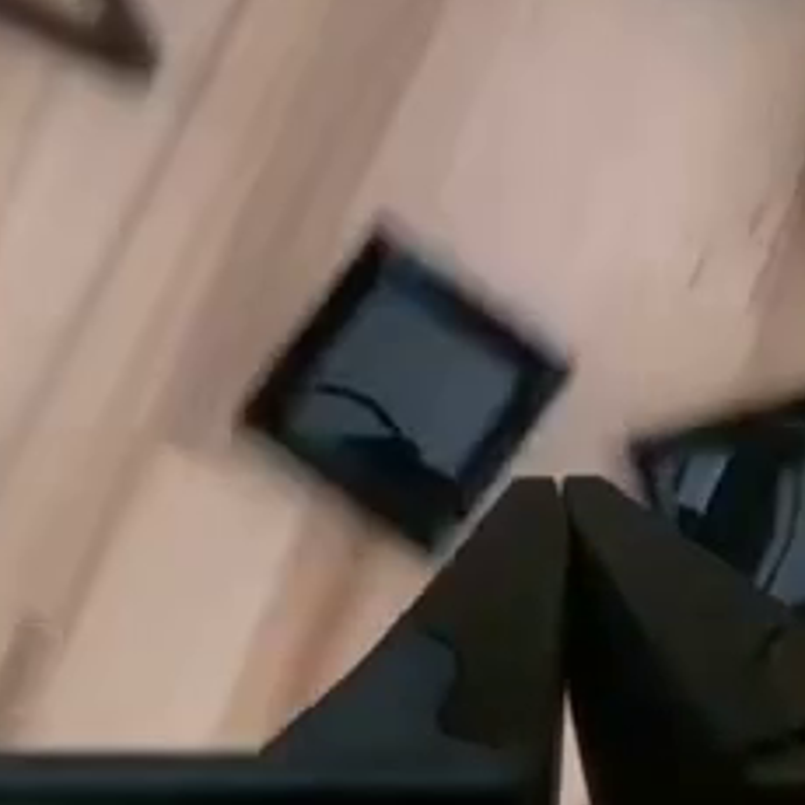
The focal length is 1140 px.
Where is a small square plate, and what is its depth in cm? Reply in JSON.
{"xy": [411, 383], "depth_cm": 28.8}
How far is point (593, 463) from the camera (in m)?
0.30
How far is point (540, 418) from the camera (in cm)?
29.5
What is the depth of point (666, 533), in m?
0.09
